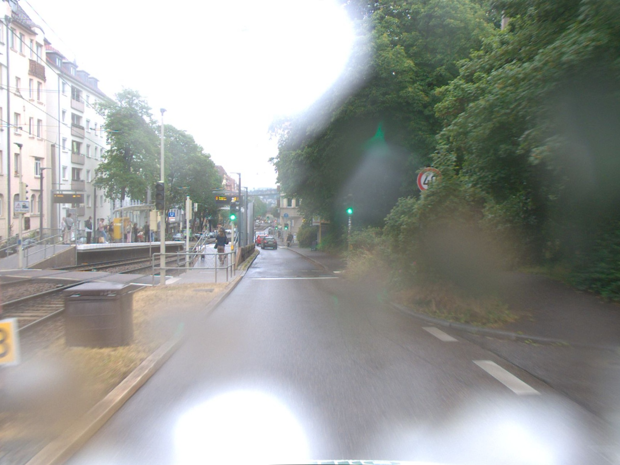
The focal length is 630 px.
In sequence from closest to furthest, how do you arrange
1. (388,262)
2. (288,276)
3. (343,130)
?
(388,262) → (288,276) → (343,130)

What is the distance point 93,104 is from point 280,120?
1907 inches

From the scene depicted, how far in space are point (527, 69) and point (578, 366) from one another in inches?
160

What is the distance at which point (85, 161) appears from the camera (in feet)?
233

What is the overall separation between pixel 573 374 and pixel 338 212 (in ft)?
128

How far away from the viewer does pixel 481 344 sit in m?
9.03

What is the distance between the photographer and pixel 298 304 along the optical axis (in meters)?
14.5

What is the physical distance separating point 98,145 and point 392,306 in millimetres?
69246

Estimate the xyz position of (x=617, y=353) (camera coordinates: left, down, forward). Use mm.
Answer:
(-3801, 1426, 7701)

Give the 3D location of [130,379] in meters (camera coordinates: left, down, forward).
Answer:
(1.87, 1.46, 6.56)

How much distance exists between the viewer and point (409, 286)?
40.9ft

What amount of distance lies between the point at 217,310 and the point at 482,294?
527 centimetres

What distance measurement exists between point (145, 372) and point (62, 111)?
63076mm

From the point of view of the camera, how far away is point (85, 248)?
1379 inches

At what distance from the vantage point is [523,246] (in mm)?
18072

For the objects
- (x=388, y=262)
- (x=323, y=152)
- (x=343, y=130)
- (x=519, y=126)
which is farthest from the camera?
(x=323, y=152)

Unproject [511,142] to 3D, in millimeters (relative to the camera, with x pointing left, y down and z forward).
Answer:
(-4054, -1737, 12518)

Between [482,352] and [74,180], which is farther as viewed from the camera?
[74,180]

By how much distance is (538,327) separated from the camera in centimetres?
933

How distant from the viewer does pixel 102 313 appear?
8.37m

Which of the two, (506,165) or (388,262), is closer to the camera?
(506,165)

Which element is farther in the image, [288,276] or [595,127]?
[288,276]

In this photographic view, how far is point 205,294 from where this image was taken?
1631 centimetres
